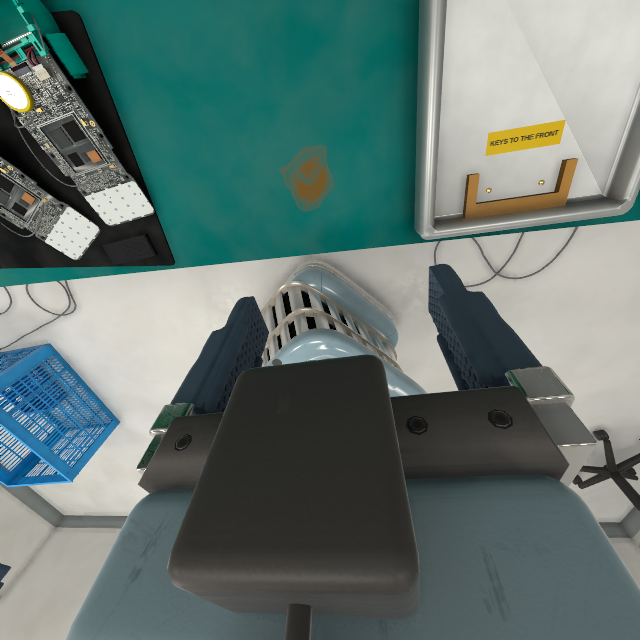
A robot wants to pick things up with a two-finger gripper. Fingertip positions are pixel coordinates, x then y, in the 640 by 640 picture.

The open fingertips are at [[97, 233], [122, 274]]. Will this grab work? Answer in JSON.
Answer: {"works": false, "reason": "slips"}

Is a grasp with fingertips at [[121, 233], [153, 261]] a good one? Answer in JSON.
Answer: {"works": false, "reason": "slips"}

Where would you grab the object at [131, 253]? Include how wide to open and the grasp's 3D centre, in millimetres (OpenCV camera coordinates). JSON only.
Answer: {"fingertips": [[118, 227], [143, 270]], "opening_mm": 48, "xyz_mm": [-206, -77, 302]}

